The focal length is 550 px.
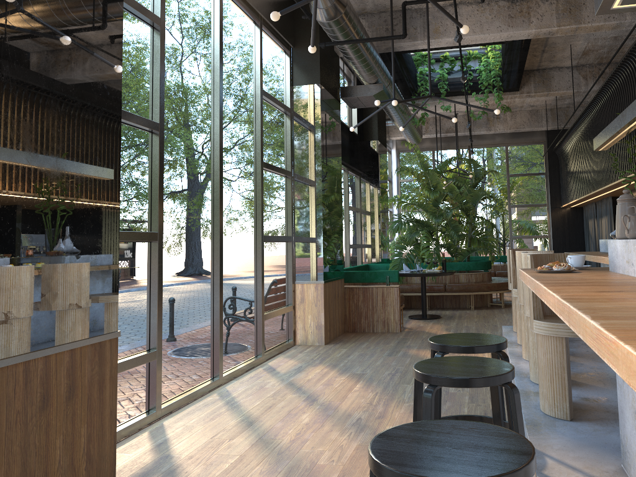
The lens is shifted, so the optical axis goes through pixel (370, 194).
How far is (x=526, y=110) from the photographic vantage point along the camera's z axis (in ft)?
45.0

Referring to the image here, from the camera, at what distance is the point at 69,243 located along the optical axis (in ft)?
8.71

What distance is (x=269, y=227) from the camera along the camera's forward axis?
6.32 metres

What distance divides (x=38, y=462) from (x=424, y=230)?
28.0ft

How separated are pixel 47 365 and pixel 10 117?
1110mm

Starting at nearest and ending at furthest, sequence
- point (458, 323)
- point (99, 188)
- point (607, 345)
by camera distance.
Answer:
point (607, 345) → point (99, 188) → point (458, 323)

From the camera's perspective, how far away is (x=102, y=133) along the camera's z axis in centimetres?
292

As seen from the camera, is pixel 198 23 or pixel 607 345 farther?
pixel 198 23

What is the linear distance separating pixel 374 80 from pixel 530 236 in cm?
811

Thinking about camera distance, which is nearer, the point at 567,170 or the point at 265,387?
the point at 265,387

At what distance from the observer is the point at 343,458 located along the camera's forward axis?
10.3 ft

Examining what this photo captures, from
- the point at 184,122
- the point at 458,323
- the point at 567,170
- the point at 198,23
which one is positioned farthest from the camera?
the point at 567,170

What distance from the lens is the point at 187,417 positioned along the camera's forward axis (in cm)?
399

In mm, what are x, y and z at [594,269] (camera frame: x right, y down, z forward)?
(1163, 388, 2861)

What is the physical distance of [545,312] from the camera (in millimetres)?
3617

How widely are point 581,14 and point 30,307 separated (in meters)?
6.98

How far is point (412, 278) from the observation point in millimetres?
10474

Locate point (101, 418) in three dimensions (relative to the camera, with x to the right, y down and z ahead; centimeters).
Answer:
(-137, 114, 282)

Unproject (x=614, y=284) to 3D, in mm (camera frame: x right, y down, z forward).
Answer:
(824, 305, 1862)

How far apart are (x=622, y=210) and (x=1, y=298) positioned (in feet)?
8.92

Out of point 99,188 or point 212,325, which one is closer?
point 99,188

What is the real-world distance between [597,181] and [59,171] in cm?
890

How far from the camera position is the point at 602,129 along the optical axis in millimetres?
9139
